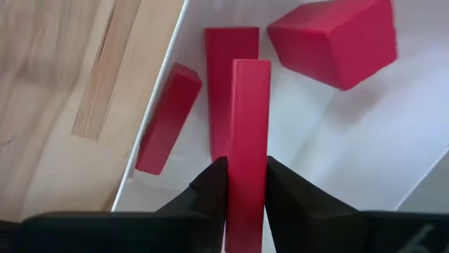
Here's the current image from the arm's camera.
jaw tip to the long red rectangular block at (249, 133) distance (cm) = 3.3
